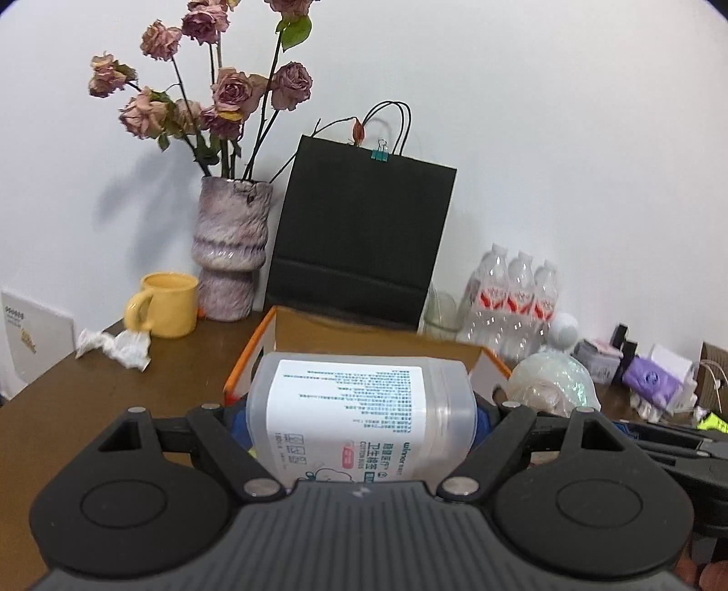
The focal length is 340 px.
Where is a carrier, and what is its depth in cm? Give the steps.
Position in the image: (360, 237)
Endpoints: (280, 219), (437, 254)
Apparent span = √((437 - 280)² + (254 - 219)²) = 161 px
Actual span ≈ 25.0 cm
Distance = focal length × actual span / apparent span = 340 × 25.0 / 161 = 52.8 cm
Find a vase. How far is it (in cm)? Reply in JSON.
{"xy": [230, 246], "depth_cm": 50.6}
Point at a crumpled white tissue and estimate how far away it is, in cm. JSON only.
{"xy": [116, 348], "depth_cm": 35.9}
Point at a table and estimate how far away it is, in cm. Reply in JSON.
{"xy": [114, 391], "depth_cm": 30.5}
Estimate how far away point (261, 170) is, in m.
0.59
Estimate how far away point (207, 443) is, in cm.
7.3
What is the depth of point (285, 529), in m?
0.05
